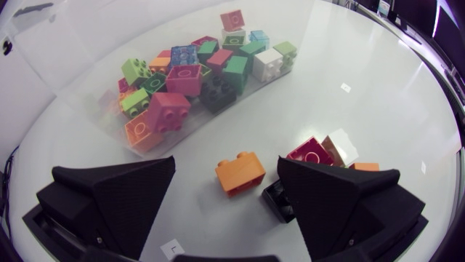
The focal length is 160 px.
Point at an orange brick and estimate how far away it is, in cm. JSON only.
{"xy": [240, 173], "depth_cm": 10.9}
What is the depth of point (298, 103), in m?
0.179
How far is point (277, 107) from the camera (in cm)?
17.9
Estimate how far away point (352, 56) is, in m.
0.238
